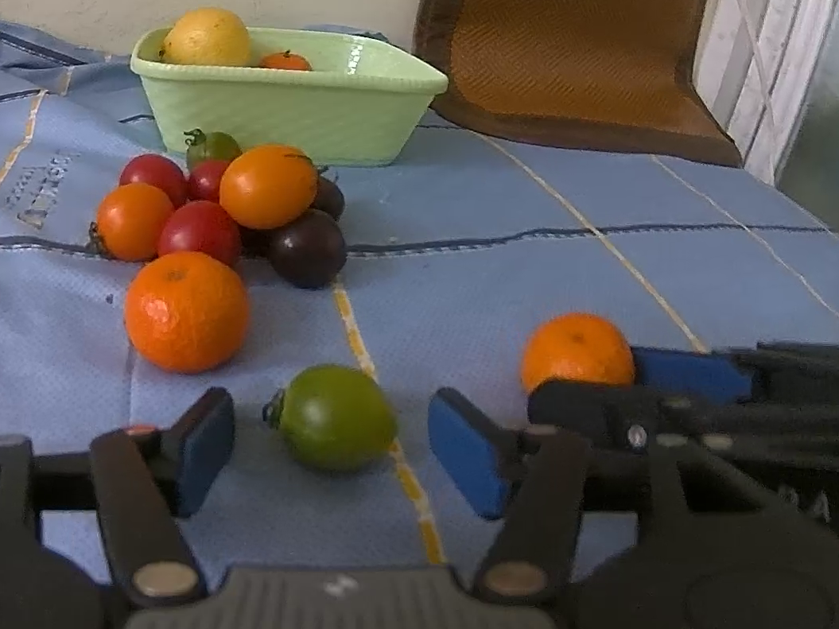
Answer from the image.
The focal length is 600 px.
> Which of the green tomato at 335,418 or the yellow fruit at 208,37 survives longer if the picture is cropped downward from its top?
the green tomato
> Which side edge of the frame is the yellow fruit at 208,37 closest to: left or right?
left
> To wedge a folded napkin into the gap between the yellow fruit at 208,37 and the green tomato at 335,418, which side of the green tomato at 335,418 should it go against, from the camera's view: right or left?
left
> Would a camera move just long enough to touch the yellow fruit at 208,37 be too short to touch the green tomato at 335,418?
no
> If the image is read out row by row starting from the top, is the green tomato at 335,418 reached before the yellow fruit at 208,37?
no
